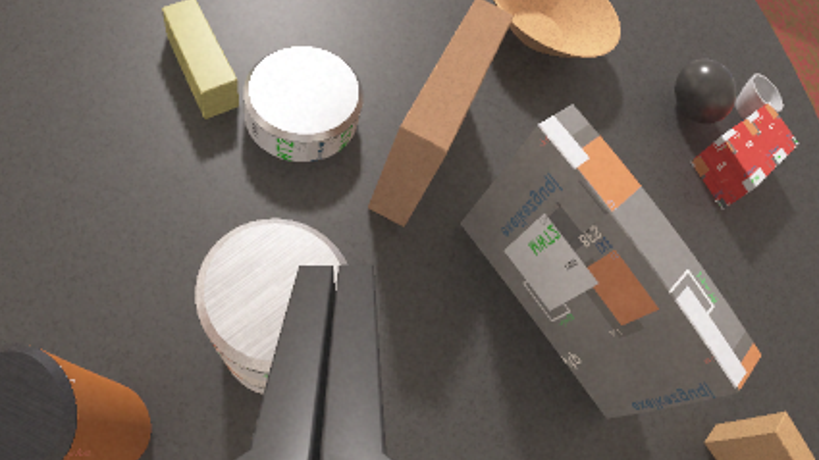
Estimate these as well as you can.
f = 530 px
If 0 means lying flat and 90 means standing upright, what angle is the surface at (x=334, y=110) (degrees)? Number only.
0

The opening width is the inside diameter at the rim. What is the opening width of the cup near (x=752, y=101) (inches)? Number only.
1.9

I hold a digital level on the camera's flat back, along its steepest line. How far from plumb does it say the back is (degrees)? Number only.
63

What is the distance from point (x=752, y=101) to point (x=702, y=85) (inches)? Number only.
4.6

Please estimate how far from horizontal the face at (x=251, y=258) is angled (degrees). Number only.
0

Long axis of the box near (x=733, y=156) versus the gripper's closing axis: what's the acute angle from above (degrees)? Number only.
29

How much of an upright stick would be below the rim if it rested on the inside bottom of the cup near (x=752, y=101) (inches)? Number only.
1.5

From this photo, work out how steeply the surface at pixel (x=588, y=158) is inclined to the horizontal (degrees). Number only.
0

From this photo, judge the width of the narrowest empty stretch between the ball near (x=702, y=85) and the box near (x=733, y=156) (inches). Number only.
0.6

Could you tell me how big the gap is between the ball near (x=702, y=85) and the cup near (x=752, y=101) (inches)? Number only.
2.1

